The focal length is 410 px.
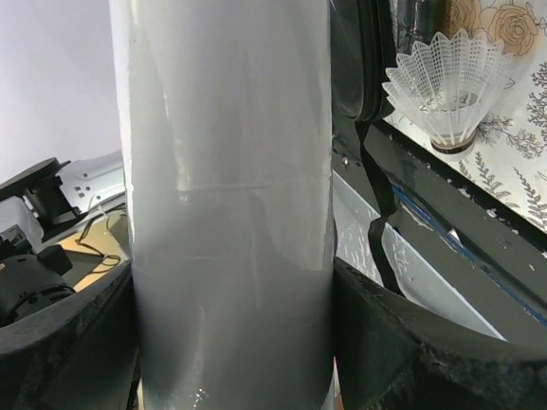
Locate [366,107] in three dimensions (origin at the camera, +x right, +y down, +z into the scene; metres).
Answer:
(0.074, -0.079, 0.340)

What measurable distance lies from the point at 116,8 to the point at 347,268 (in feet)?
0.299

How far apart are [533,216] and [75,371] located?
28.0 centimetres

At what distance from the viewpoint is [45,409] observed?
64 mm

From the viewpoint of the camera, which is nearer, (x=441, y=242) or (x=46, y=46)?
(x=441, y=242)

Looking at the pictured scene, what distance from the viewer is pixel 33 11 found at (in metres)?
0.615

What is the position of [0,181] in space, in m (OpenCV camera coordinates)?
(-0.532, -0.046, 0.750)

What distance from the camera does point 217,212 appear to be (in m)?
0.095

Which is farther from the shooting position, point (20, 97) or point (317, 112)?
point (20, 97)

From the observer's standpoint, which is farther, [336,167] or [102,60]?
[102,60]

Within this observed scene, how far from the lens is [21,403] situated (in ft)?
0.189

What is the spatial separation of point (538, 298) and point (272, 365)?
0.883ft

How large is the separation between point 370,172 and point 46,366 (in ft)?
1.268

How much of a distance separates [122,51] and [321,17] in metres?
0.049

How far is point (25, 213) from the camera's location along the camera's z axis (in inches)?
18.58

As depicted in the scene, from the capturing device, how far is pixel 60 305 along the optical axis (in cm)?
8.9

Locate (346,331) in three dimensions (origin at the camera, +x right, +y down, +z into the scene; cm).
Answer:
(2.0, 3.5, 11.3)

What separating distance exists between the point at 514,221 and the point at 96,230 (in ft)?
2.777

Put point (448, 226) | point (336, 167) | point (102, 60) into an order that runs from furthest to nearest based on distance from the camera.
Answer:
point (102, 60), point (336, 167), point (448, 226)

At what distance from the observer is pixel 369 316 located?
9.5 cm

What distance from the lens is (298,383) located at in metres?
0.111

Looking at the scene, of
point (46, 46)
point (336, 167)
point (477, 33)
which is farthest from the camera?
point (46, 46)

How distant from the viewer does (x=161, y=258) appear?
10.1 cm
